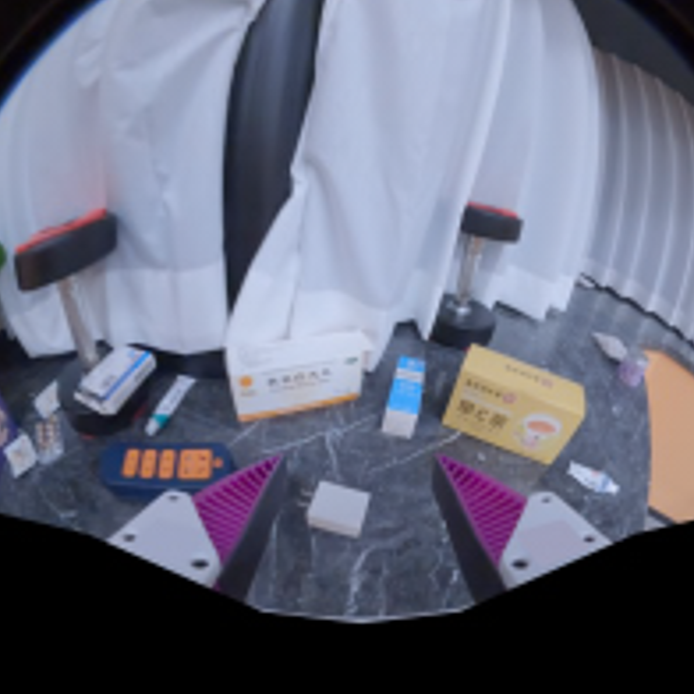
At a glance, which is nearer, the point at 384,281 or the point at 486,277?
the point at 384,281

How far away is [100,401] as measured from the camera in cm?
26.3

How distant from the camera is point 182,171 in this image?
0.26 metres

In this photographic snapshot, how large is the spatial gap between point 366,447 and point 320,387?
0.10 metres

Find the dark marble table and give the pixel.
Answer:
[617, 451]

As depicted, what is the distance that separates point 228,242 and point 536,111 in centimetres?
62.2

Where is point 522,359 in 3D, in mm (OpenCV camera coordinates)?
(351, 26, 553)

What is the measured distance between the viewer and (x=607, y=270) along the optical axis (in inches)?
45.57

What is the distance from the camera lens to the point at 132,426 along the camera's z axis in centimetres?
33.0

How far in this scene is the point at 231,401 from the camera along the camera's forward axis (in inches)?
15.78

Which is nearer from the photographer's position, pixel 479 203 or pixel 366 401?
pixel 366 401

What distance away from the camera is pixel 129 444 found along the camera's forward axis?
27.3 centimetres

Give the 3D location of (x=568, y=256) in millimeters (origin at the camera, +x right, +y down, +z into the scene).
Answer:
(616, -252, 675)

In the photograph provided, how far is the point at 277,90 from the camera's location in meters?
0.25

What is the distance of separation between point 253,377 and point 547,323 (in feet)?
2.48

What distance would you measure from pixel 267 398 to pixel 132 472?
19.1 centimetres

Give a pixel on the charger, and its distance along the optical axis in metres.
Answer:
(338, 508), 0.263 metres

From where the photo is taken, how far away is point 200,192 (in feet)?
0.89

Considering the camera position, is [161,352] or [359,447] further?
[161,352]
